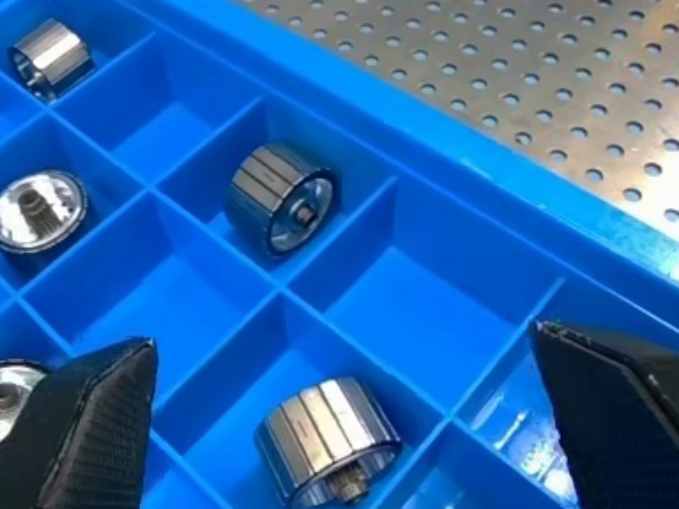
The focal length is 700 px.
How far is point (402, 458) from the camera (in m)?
0.188
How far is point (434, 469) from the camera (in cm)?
19.0
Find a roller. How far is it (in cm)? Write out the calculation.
Pixel: (326, 440)
Endpoints: (272, 474), (386, 417)
Apparent size = sqrt((386 - 272)^2 + (474 - 417)^2) = 127 px
True size ≈ 3.2 cm
Depth = focal length * true size / apparent size = 700 * 3.2 / 127 = 17.6 cm
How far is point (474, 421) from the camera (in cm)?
19.5
